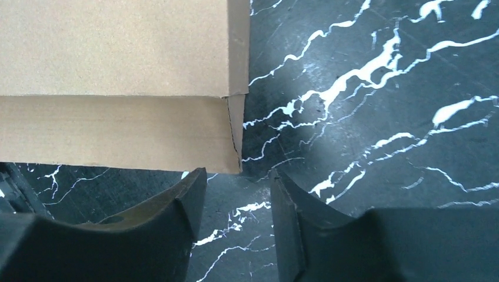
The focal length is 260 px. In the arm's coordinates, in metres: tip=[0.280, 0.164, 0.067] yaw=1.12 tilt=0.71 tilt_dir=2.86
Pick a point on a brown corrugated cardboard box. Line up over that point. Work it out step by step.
Brown corrugated cardboard box: at (123, 70)
Where the gripper would land: (248, 154)
Offset right in the picture: about -0.056 m
Offset up in the picture: about 0.058 m
Picture right, in the arm's axes = (cos(yaw), sin(yaw)) = (cos(1.12), sin(1.12)) = (0.436, 0.900)
Picture up, in the arm's axes = (-sin(yaw), cos(yaw)) = (-0.900, 0.436)
Move = offset right * picture right + offset up * picture up = -0.056 * (0.436, 0.900) + 0.058 * (-0.900, 0.436) = (-0.077, -0.025) m
Target = tip + move = (0.280, 0.164) + (-0.077, -0.025) = (0.203, 0.139) m
Distance to move = sqrt((-0.077)^2 + (-0.025)^2) = 0.081 m
Lined up before moving (within 0.02 m)? 0.081 >= 0.02, so no
